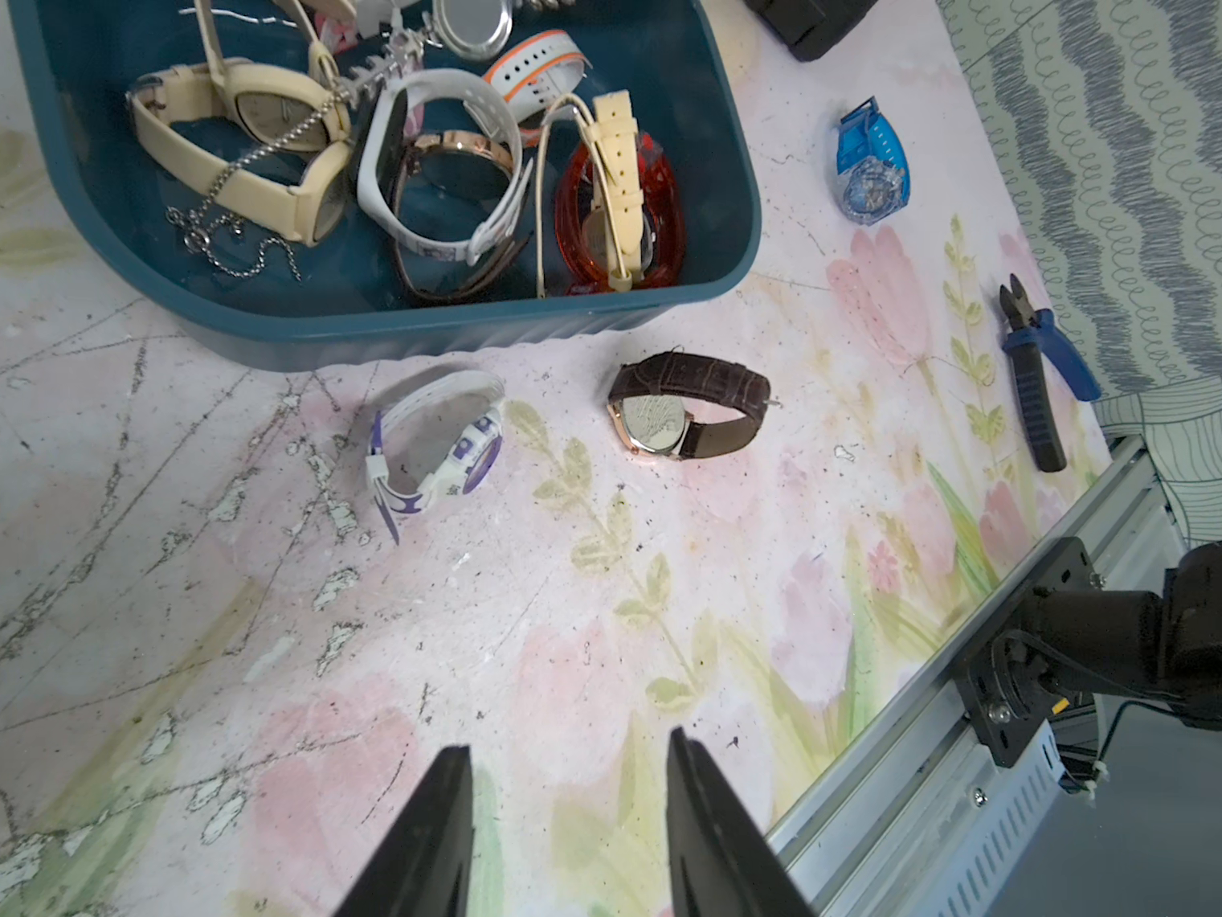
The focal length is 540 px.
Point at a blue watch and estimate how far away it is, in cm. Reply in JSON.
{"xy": [871, 162], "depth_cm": 35.1}
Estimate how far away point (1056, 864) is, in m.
0.356
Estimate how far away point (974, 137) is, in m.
0.488
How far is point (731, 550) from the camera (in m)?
0.286
